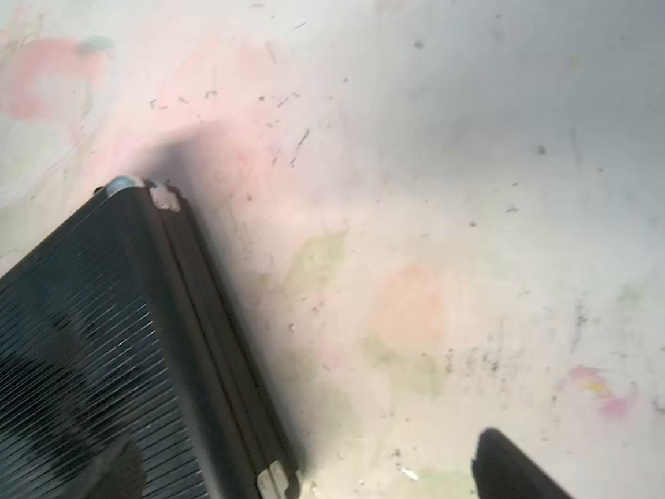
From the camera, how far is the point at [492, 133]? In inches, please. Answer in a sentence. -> Looking through the camera, the point at [492, 133] is about 8.8 inches away.
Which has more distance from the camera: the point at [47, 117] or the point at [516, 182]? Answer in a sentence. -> Between the point at [516, 182] and the point at [47, 117], the object deeper in the scene is the point at [47, 117].
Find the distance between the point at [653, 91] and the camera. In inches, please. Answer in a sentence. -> The z-distance from the camera to the point at [653, 91] is 8.0 inches.
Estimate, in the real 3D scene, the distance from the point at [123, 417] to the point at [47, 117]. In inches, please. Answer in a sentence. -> The point at [123, 417] and the point at [47, 117] are 11.1 inches apart.
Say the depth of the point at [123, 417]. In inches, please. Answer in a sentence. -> The camera is separated from the point at [123, 417] by 8.4 inches.
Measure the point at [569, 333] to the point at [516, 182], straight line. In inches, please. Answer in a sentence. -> The distance of the point at [569, 333] from the point at [516, 182] is about 3.0 inches.
